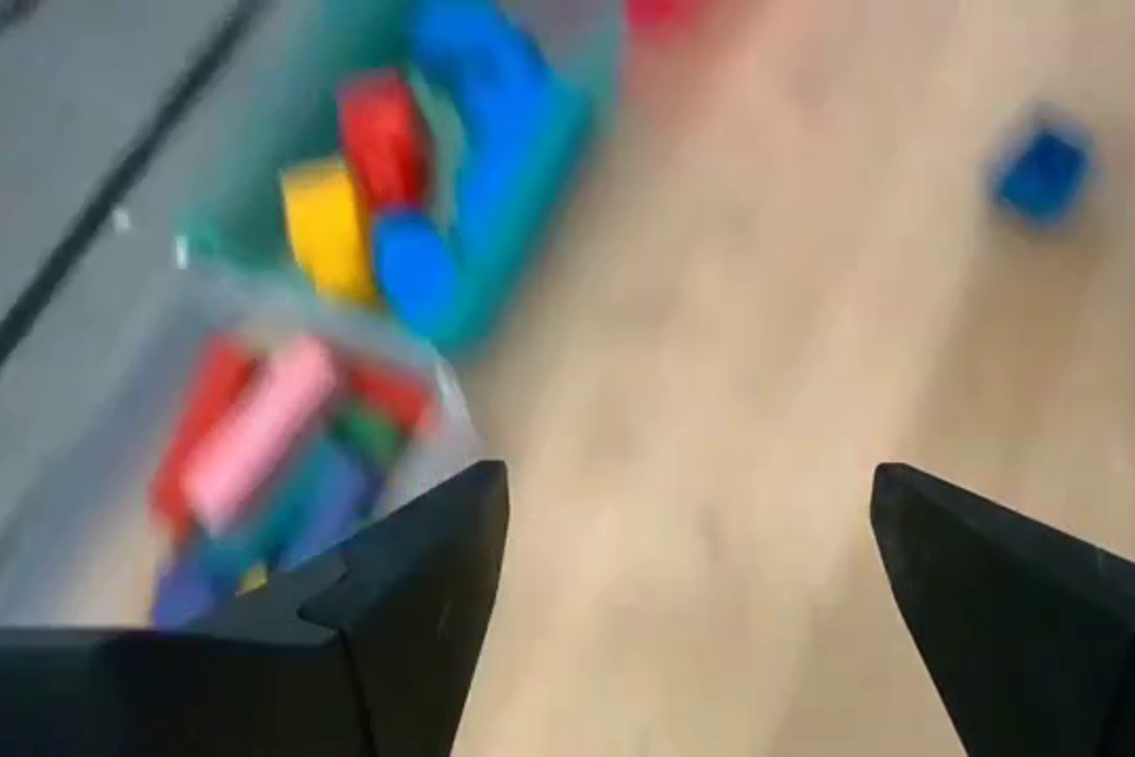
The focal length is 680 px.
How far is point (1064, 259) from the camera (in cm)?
29.0
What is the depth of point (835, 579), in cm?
26.5
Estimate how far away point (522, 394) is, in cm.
30.0
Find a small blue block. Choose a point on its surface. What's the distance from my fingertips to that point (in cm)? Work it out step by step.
Where the fingertips would meet: pixel (691, 503), depth ≈ 11.0 cm
Small blue block: pixel (1043, 171), depth ≈ 28.1 cm
Ahead = object depth − fingertip depth = 28.1 − 11.0 = 17.1 cm
Right of the fingertips ≈ 16.3 cm
Down from the fingertips ≈ -10.8 cm
Total distance = √(ahead² + right² + down²) = √(17.1² + 16.3² + (-10.8)²) = 26.0 cm
